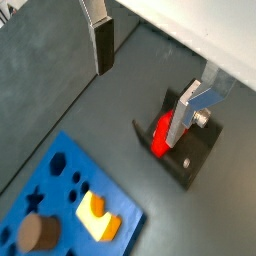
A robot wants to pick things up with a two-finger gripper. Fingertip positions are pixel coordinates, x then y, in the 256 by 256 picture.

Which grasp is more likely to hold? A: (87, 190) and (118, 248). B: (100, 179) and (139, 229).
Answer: A

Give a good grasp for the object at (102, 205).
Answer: [[90, 237], [108, 204]]

